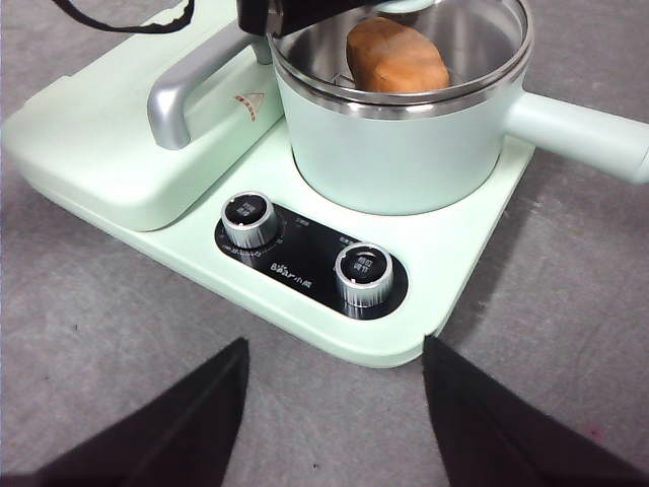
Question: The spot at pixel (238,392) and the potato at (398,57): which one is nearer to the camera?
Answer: The spot at pixel (238,392)

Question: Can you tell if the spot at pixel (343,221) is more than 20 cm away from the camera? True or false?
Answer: True

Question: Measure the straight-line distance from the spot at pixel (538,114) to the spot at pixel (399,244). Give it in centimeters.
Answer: Around 11.0 cm

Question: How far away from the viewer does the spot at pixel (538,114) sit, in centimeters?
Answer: Around 26.3 cm

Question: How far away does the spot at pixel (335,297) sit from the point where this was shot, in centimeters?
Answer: Around 26.8 cm

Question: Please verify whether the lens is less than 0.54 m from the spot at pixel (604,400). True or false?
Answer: True

